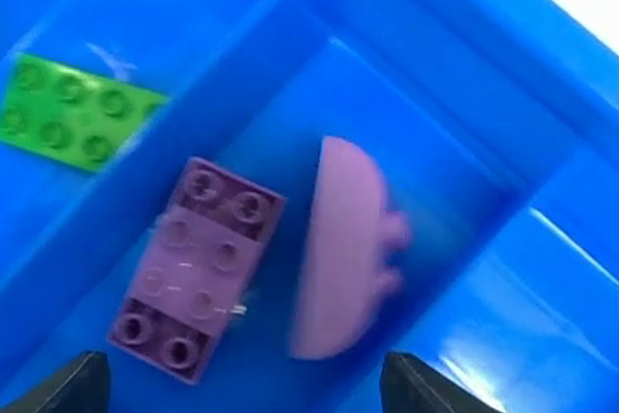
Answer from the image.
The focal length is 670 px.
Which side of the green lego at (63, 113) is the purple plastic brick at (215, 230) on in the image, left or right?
right
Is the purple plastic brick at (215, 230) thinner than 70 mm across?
yes
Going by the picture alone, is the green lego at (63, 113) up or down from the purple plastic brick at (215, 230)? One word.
up
